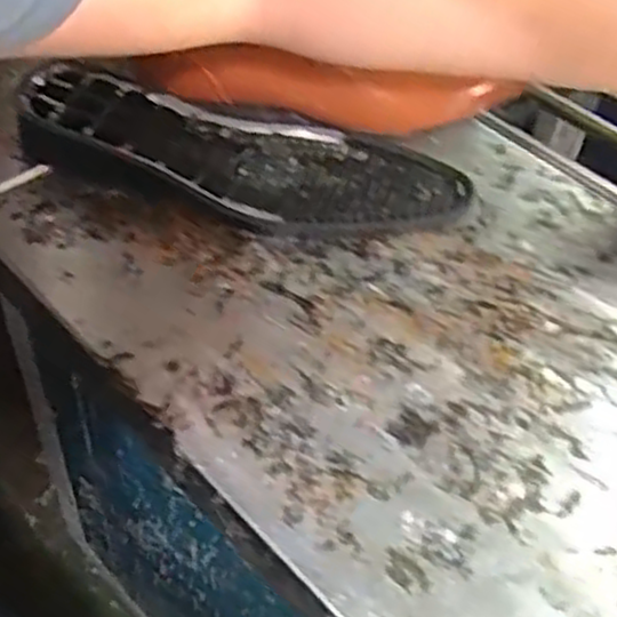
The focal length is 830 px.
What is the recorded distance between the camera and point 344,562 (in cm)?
34.4

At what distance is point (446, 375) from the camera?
41.0cm

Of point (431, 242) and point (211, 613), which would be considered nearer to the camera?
point (431, 242)

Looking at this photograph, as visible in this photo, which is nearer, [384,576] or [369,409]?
[384,576]

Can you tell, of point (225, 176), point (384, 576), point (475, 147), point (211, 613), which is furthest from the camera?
point (211, 613)

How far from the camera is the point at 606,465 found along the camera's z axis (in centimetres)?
38.2

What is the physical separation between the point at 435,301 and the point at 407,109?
15.5 centimetres

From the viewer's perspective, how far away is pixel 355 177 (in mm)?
502

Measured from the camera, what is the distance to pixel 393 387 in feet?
1.322

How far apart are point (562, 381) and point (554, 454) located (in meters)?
0.044

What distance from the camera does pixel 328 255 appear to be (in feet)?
1.513

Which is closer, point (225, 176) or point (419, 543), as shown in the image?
point (419, 543)

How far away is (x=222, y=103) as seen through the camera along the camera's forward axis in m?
0.529

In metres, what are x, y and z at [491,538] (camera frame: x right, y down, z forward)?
(0.077, 0.097, 0.354)

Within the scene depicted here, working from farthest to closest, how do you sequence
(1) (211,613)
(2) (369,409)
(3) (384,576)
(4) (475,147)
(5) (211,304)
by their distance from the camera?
(1) (211,613) > (4) (475,147) > (5) (211,304) > (2) (369,409) > (3) (384,576)

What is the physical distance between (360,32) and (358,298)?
0.136 meters

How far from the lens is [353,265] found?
0.456 meters

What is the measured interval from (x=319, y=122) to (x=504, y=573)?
0.995 ft

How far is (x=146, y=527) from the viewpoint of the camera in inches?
29.13

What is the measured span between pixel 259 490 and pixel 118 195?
0.691ft

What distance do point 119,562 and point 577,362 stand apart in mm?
655

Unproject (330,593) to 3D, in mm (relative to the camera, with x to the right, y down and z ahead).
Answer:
(9, 114, 334)

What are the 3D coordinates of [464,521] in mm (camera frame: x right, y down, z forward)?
(66, 91, 359)
